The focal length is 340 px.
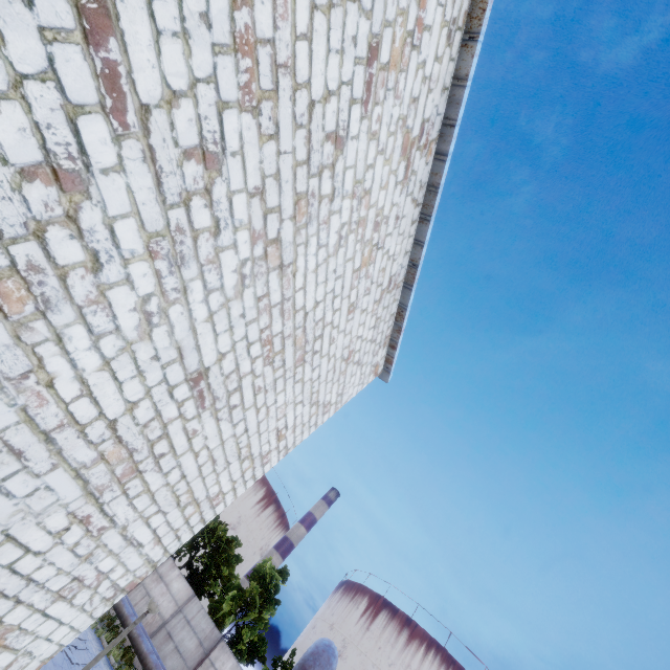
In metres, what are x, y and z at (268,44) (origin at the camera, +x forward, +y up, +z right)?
(3.33, 2.89, -0.66)

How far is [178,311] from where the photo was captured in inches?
159

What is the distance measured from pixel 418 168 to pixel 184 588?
2513 centimetres

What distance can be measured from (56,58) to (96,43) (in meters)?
0.31

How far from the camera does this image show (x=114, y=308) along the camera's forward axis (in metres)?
3.44

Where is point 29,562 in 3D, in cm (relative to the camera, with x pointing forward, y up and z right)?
(416, -282, -379)

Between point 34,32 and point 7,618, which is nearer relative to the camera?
point 34,32

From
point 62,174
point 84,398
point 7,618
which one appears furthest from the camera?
point 7,618

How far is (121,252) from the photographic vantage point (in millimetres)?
3240

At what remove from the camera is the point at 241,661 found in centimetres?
1945

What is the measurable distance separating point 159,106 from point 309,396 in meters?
5.96

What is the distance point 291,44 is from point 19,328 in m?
3.80

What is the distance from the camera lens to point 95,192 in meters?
2.85

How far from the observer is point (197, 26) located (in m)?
2.83

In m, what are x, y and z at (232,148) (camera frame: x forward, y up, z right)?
(3.57, 1.99, -1.09)

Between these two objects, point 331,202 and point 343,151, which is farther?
point 331,202

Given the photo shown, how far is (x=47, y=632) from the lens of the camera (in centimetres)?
499

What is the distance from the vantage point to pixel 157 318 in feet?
12.7

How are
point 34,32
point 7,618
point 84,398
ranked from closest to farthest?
1. point 34,32
2. point 84,398
3. point 7,618

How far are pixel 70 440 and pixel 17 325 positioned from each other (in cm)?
157

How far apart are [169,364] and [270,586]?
81.0 ft

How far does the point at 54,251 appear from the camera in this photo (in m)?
2.84

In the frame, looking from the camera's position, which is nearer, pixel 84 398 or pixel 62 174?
pixel 62 174
